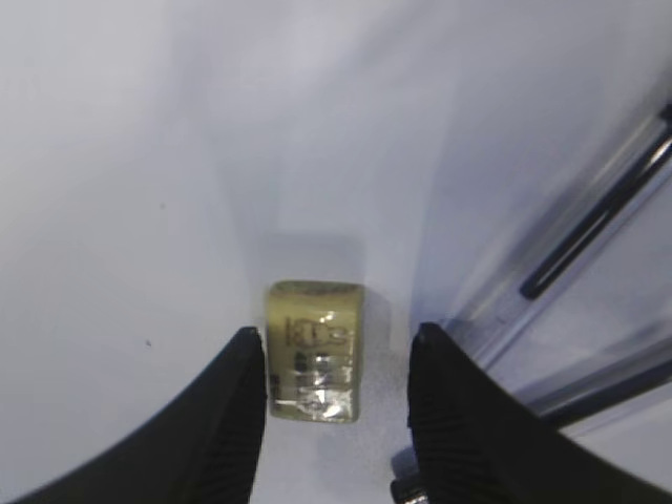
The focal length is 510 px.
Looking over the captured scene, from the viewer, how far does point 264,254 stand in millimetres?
124

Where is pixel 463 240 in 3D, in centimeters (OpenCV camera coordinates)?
(2.8, 0.2, 11.7)

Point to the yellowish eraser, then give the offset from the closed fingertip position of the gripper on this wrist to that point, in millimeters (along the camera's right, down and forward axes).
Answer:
(313, 350), offset (-5, 2, -3)

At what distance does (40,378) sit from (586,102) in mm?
157

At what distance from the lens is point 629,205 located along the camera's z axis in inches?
4.29

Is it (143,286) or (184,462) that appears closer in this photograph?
(184,462)

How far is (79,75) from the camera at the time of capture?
0.112 m

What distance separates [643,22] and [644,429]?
97 millimetres

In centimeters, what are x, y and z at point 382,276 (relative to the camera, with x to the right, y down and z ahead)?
(1.1, 1.1, 12.3)

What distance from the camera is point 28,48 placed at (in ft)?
0.364

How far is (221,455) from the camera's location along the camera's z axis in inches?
3.07

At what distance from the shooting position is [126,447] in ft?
0.232

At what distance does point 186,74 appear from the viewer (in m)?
0.109

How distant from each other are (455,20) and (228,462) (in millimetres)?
89

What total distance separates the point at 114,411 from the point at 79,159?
75mm

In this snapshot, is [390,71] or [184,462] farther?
[390,71]

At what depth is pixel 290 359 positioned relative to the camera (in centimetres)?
12.0

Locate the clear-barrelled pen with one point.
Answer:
(588,236)
